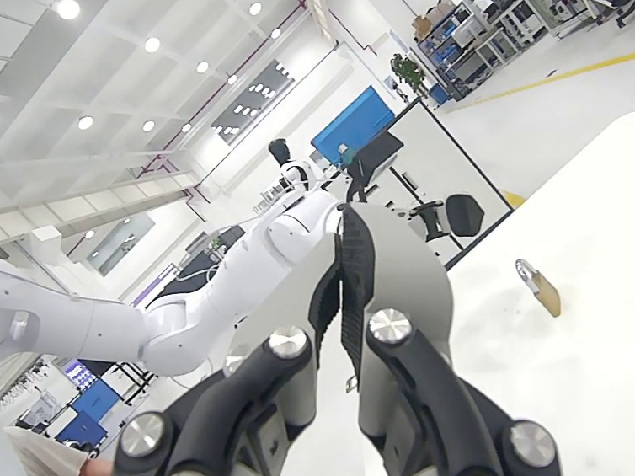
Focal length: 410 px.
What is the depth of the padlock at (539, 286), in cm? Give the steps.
Actual size ≈ 6.5 cm
Edge pixels: (516, 260), (561, 310)
Size in pixels = √((561 - 516)² + (310 - 260)²) = 67 px
Depth = focal length · actual size / size in pixels = 410 · 6.5 / 67 = 39.8 cm
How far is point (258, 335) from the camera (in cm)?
9.4
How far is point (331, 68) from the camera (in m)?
5.565
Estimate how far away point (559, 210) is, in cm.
54.7
